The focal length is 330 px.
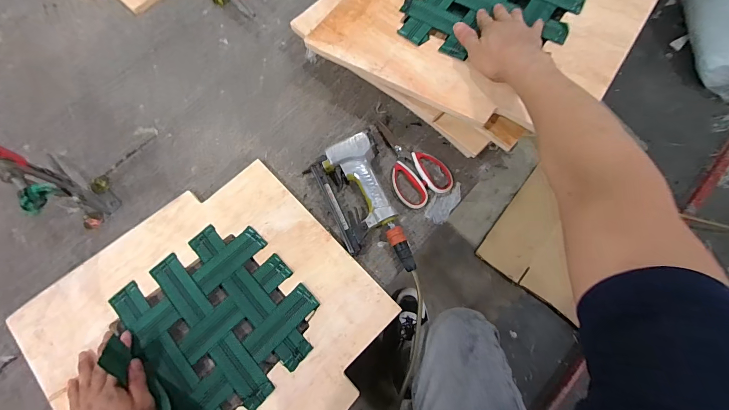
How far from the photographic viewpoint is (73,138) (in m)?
0.663

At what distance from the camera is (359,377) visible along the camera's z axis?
3.205 feet

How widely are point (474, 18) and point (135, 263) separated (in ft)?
2.355

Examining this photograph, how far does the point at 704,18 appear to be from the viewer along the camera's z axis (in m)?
1.204

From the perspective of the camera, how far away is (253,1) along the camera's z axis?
2.482 ft

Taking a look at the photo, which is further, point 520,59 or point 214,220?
point 214,220

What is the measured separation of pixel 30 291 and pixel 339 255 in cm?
53.1

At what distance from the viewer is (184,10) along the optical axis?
76.2cm

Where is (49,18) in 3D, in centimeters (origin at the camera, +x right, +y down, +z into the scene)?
(-73.8, -43.8, 77.3)

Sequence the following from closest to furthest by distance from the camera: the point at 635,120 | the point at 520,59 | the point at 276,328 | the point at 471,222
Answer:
the point at 520,59 → the point at 276,328 → the point at 471,222 → the point at 635,120

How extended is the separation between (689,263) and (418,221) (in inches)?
13.71

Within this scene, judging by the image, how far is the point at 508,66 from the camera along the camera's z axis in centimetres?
46.5

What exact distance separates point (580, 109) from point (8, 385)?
35.07 inches

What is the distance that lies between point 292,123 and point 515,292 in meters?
0.835

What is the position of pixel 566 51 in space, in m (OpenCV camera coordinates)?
(0.334, -0.254, 0.546)

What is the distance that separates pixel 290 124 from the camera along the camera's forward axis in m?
0.649

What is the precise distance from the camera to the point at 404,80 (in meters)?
0.539

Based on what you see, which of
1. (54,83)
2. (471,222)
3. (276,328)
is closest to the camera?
(276,328)

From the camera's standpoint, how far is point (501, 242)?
3.397 ft

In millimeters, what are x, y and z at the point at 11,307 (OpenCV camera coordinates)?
(-587, 171, 548)

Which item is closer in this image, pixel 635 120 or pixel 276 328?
pixel 276 328

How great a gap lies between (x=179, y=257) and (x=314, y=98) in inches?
15.17
